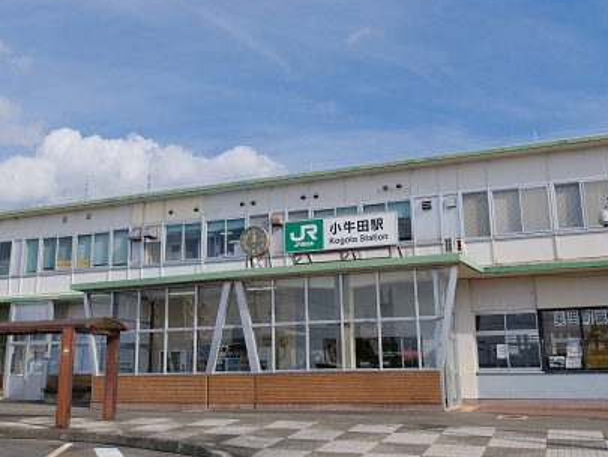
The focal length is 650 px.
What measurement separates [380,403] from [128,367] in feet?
30.1

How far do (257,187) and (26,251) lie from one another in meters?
11.7

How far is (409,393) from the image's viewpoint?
18.7 metres

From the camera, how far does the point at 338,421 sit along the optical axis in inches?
666

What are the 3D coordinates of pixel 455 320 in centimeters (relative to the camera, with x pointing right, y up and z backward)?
(508, -310, -2197)

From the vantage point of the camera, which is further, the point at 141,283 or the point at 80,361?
the point at 80,361

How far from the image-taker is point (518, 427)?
1527cm

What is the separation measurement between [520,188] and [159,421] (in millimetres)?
13741

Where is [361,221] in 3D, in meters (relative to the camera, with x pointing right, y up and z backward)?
(1.85, 0.22, -21.16)

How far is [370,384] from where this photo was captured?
19.1 meters

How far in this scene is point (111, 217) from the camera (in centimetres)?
2765

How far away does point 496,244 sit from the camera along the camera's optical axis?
72.1ft

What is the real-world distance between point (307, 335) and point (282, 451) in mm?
7583

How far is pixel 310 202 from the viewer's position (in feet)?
80.5

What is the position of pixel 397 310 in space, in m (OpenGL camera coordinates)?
(2.80, -2.47, -19.72)

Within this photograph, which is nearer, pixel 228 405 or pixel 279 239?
pixel 228 405

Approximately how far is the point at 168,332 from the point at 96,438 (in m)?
7.42

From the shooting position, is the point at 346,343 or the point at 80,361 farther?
the point at 80,361

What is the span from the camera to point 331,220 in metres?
21.5

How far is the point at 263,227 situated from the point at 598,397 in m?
12.6

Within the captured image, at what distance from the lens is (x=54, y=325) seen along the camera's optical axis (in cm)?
1701
